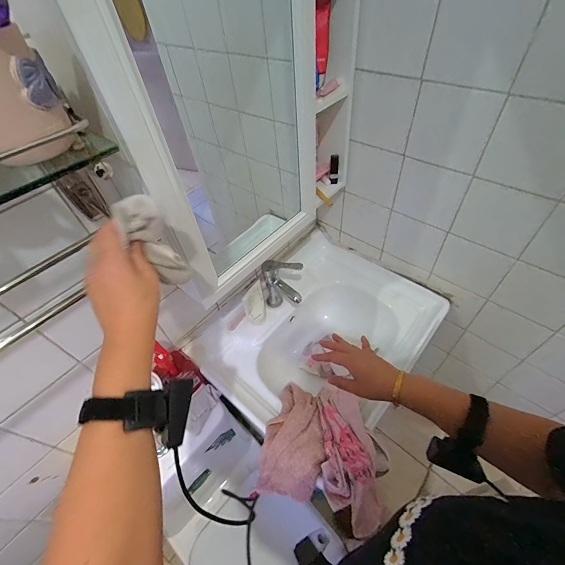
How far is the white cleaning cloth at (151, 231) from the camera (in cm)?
36.0
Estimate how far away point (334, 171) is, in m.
0.794
